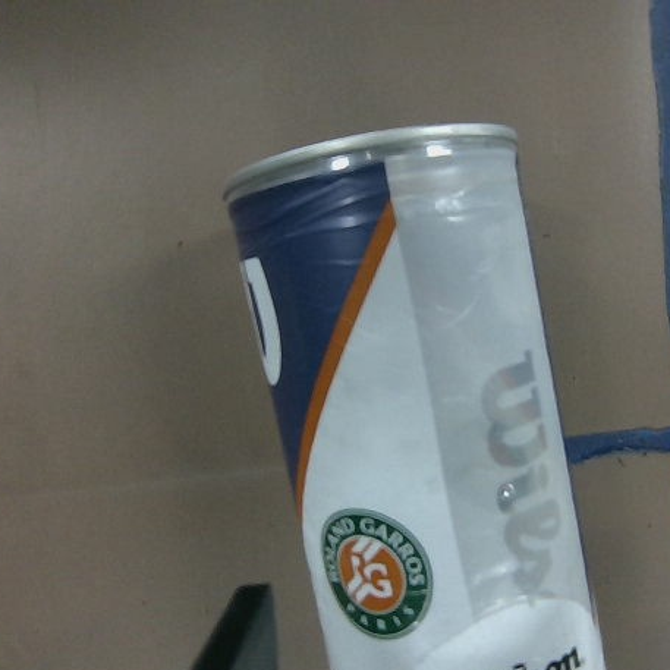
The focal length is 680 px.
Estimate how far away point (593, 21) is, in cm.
22.0
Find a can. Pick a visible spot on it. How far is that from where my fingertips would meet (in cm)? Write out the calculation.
Where the fingertips would meet: pixel (478, 602), depth: about 16.0 cm
Can: pixel (389, 274), depth: about 14.2 cm
Ahead = object depth - fingertip depth = 14.2 - 16.0 = -1.8 cm
Right of the fingertips: about -2.0 cm
Down from the fingertips: about -7.5 cm
Straight-line distance = sqrt(ahead^2 + right^2 + down^2) = sqrt((-1.8)^2 + (-2.0)^2 + (-7.5)^2) = 8.0 cm
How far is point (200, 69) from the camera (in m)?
0.203
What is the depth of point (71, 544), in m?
0.208
